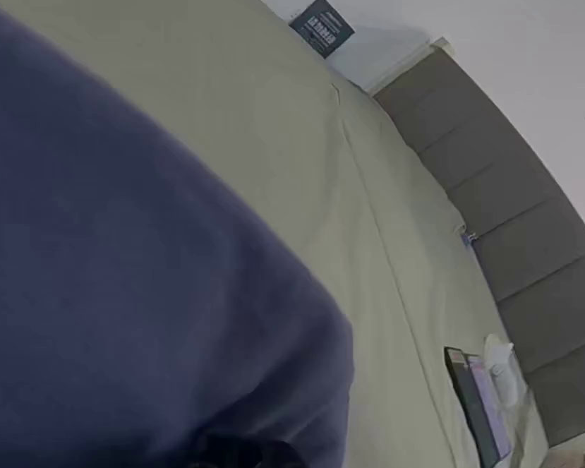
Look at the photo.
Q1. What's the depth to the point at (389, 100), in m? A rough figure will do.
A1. About 1.21 m.

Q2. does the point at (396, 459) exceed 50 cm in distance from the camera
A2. Nope.

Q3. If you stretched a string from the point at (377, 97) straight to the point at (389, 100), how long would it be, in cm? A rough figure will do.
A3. About 5 cm.

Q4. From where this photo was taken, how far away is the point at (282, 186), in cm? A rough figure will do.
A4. About 32 cm.

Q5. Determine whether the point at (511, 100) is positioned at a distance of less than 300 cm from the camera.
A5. Yep.

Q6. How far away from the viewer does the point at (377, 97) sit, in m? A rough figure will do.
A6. About 1.24 m.

